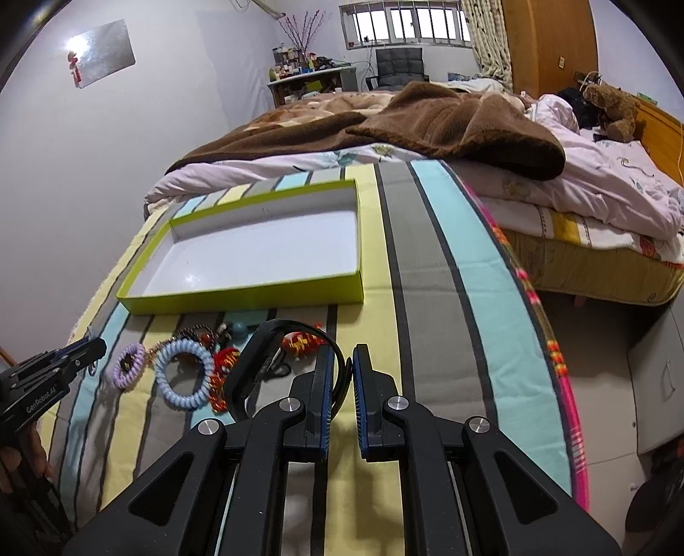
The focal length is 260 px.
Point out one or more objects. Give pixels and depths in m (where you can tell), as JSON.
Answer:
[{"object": "striped cloth", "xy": [449, 265], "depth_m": 0.212}, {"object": "teddy bear", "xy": [611, 107]}, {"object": "tiled floor", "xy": [607, 342]}, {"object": "black bracelet band", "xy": [252, 368]}, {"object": "light blue coil hair tie", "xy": [184, 377]}]

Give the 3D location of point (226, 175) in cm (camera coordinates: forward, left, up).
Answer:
(59.2, 29.5, 29.0)

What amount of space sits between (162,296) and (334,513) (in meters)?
0.226

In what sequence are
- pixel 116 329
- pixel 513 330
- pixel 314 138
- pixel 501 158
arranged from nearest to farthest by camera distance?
1. pixel 513 330
2. pixel 116 329
3. pixel 501 158
4. pixel 314 138

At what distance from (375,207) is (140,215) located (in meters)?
1.439

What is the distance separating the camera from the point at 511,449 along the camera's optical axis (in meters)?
0.048

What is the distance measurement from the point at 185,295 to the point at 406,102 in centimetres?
73.6

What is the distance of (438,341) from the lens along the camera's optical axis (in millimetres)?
169

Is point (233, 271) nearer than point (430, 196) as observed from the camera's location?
Yes

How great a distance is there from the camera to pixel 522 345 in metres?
0.149

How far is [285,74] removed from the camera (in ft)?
6.089

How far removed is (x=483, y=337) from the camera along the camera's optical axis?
162 millimetres

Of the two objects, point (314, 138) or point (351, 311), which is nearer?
point (351, 311)

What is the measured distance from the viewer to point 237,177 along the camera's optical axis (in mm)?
584

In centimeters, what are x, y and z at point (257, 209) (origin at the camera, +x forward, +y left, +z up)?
(30.9, 10.4, 9.8)

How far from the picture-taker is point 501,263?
0.197m

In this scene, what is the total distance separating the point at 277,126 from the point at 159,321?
778 mm

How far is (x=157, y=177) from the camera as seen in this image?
1.158 metres
